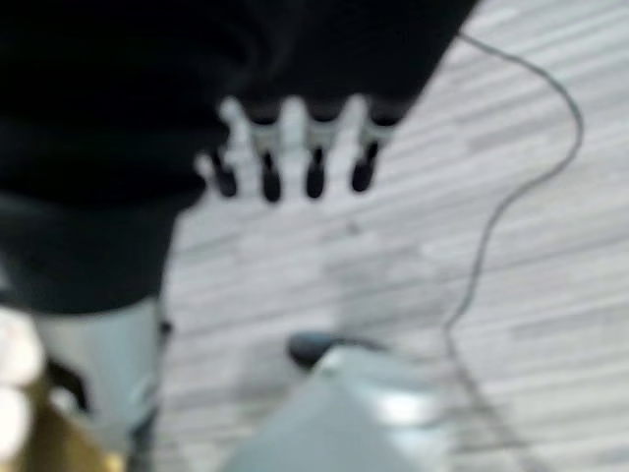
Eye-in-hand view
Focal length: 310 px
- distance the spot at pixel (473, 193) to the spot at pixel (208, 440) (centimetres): 70.4
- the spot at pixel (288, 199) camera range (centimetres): 75.9
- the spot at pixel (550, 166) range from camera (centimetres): 59.8
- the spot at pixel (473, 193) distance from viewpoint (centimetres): 62.5
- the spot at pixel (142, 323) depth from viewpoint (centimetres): 11.2
